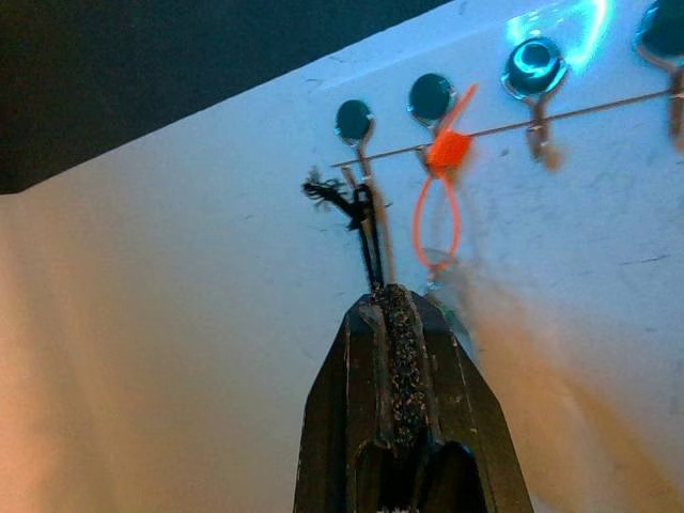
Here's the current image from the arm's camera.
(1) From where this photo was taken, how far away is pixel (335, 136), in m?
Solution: 0.235 m
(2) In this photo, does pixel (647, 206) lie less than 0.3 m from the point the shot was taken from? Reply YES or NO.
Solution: YES
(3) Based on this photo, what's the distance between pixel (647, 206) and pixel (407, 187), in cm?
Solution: 10.0 cm
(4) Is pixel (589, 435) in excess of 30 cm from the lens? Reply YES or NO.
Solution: NO
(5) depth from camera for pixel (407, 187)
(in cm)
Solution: 21.7 cm
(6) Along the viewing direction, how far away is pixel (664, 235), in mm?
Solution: 157 mm
